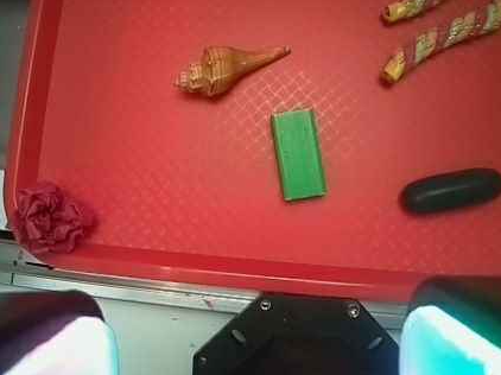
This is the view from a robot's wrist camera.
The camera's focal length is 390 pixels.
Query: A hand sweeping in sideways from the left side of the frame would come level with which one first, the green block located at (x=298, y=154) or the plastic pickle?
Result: the green block
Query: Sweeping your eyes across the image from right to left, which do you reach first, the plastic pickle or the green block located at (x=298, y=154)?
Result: the plastic pickle
